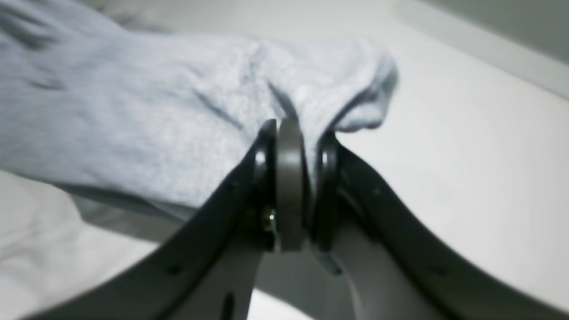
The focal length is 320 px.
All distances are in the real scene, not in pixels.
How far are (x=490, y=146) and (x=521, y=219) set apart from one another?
9.8cm

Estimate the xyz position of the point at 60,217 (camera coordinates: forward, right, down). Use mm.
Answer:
(410, -278, 71)

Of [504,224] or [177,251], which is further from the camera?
[504,224]

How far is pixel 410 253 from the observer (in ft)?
0.196

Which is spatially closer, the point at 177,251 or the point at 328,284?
the point at 177,251

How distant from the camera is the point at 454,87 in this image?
0.443 m

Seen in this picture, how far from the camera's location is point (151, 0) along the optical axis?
535mm

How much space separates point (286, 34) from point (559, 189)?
426 mm

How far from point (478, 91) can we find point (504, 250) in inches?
8.69

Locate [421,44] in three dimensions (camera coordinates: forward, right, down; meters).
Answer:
(0.477, 0.211, -0.177)

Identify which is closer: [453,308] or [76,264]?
[453,308]

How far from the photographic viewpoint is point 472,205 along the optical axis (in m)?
0.375

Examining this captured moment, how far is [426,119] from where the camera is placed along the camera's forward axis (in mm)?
425

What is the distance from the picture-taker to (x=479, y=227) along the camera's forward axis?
0.364 metres

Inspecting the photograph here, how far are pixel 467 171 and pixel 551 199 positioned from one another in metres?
0.102

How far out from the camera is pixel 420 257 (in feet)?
0.193

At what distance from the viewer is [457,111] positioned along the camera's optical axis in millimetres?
427
